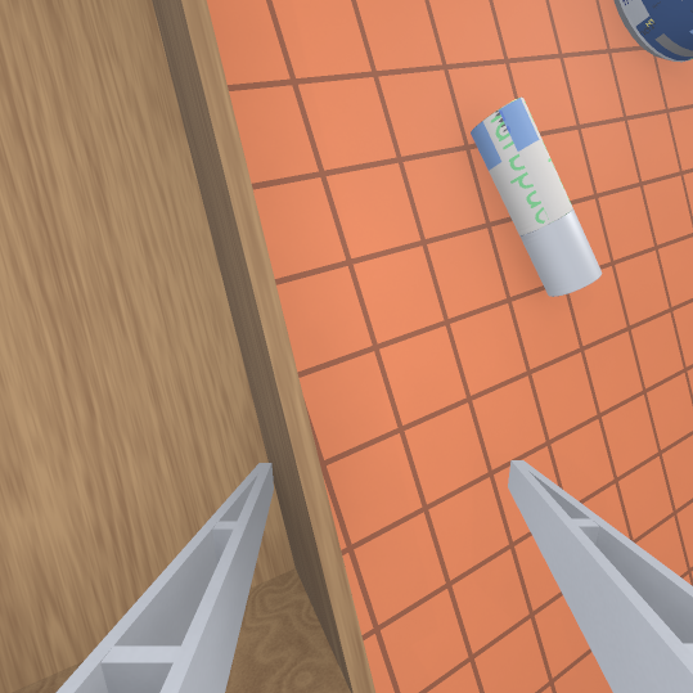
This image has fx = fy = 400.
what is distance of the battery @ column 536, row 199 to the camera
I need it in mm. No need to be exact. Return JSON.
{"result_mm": 133}
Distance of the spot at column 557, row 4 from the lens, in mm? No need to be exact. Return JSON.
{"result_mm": 159}
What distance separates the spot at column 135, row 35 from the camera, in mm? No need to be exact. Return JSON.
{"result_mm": 104}
